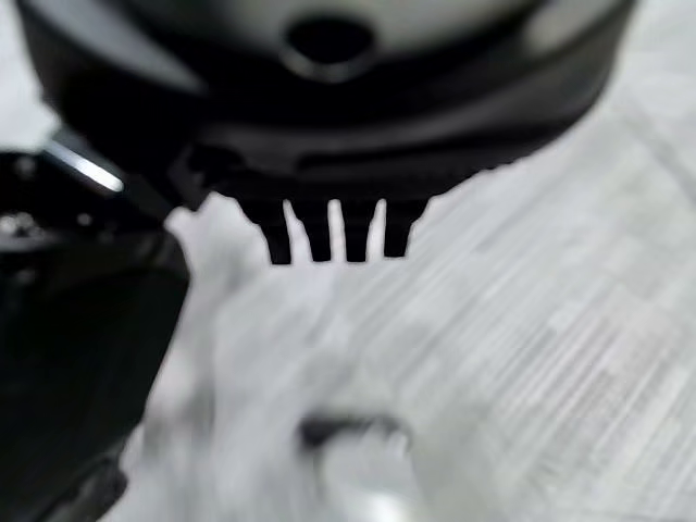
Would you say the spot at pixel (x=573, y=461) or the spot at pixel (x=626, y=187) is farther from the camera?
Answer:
The spot at pixel (x=626, y=187).
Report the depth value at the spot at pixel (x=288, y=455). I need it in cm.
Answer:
57.9 centimeters.
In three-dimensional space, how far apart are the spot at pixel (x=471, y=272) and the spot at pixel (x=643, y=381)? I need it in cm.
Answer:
32.6 centimeters.
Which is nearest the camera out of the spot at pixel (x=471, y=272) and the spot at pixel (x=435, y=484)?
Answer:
The spot at pixel (x=435, y=484).
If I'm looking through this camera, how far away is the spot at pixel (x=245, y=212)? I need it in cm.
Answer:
9.6 centimeters.
